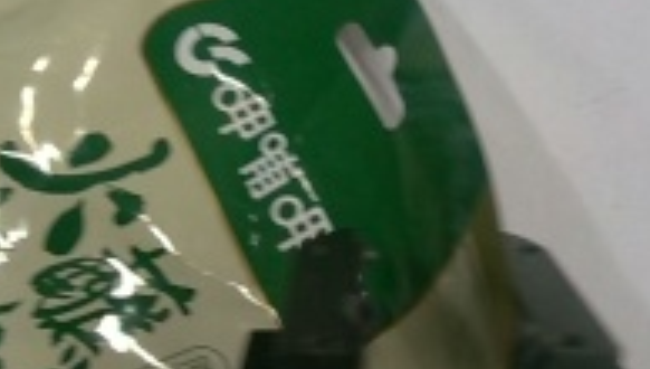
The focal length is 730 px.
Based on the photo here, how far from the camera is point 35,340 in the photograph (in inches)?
4.45

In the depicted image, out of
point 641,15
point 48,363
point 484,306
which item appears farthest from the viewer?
point 641,15

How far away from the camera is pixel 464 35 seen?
0.444 ft

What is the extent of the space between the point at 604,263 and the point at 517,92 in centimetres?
3.4

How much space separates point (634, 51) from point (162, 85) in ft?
0.278

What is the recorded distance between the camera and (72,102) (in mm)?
136

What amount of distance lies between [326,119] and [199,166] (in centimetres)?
2.3

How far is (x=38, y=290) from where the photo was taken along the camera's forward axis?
11.7 centimetres

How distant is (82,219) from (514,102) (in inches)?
3.03

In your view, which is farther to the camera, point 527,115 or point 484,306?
point 527,115

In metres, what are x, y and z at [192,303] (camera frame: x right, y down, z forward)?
(-0.021, 0.019, 0.116)

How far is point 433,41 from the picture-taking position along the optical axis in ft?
0.421

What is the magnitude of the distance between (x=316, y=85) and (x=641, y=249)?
61mm

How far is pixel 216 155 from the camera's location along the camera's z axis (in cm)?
12.7

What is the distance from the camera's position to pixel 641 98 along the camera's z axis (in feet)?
0.415

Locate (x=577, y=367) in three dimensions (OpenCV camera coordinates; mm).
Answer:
(25, 18, 70)

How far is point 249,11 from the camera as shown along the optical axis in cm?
13.7

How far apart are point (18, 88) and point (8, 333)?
0.049 m

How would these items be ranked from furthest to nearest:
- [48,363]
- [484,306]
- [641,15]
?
[641,15], [48,363], [484,306]

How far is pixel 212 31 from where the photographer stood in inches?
5.39

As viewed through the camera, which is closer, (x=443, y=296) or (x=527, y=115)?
(x=443, y=296)

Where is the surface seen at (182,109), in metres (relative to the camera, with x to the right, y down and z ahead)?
(-0.025, -0.013, 0.131)
